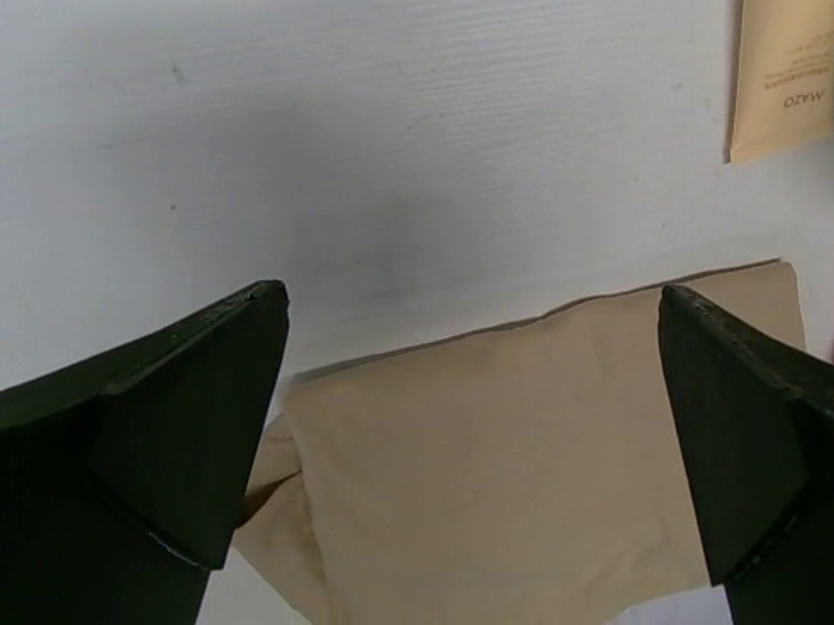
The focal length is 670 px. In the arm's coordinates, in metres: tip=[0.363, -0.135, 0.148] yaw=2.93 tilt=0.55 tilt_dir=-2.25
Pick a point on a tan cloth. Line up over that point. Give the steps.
Tan cloth: pixel (484, 479)
Spot straight below the gripper: (393, 140)
Offset right in the picture ≈ 0.033 m
Offset up in the picture ≈ -0.174 m
Picture right, in the arm's axes = (cos(yaw), sin(yaw)) = (cos(2.93), sin(2.93)) = (-0.978, 0.210)
Picture up, in the arm's axes = (-sin(yaw), cos(yaw)) = (-0.210, -0.978)
Move = offset right · picture right + offset up · picture up = 0.033 · (-0.978, 0.210) + (-0.174) · (-0.210, -0.978) = (0.004, 0.177) m
Goal = tip + move = (0.363, -0.135) + (0.004, 0.177) = (0.367, 0.042) m
Length of the move = √(0.004² + 0.177²) = 0.177 m
Lined up before moving (within 0.02 m)? 0.177 ≥ 0.02, so no
